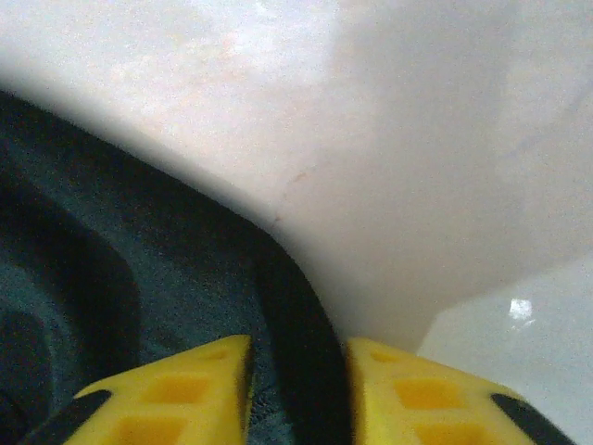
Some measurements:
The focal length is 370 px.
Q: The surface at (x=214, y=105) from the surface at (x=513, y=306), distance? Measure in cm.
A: ~7.9 centimetres
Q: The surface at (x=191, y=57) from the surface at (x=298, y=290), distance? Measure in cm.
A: ~5.8 centimetres
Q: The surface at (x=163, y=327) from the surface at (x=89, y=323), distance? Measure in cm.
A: ~2.6 centimetres
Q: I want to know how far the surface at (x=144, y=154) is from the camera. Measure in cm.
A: ~9.0 centimetres
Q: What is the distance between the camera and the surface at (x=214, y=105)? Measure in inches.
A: ~3.2 inches
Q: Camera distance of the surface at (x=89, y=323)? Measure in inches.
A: ~4.2 inches
